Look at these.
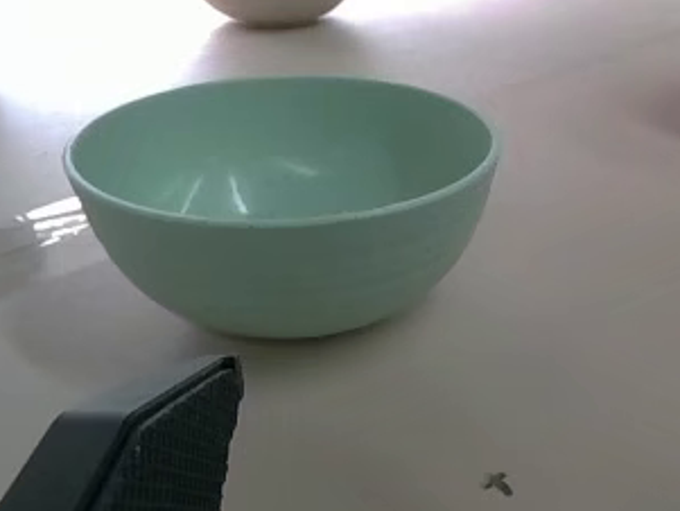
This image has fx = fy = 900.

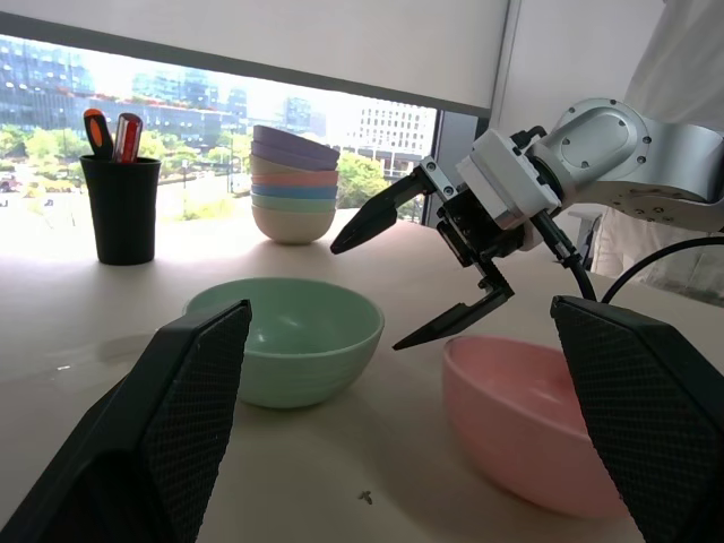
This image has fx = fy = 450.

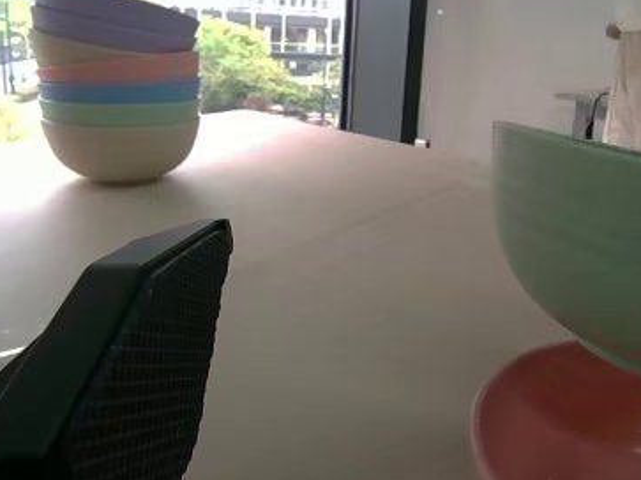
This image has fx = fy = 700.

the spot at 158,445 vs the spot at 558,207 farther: the spot at 558,207
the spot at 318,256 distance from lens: 0.475 m
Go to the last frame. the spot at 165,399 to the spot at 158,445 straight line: 0.005 m
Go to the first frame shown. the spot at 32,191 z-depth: 0.414 m
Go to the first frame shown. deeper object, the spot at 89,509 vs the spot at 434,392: the spot at 434,392
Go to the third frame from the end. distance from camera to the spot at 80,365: 0.285 m
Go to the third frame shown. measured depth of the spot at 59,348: 0.070 m
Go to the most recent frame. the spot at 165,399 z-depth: 0.081 m
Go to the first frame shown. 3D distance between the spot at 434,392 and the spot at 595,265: 0.099 m
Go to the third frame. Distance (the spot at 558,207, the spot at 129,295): 0.146 m
